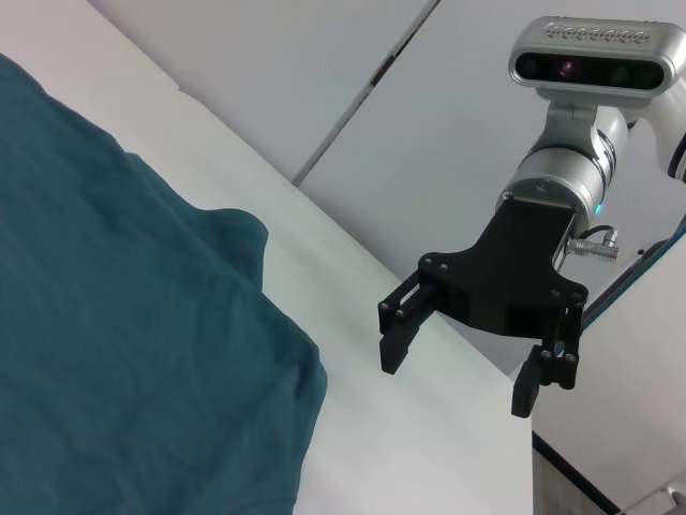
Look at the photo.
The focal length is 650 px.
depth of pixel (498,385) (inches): 29
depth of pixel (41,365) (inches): 12
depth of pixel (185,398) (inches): 14
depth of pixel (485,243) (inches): 15
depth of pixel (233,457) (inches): 14
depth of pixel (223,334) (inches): 17
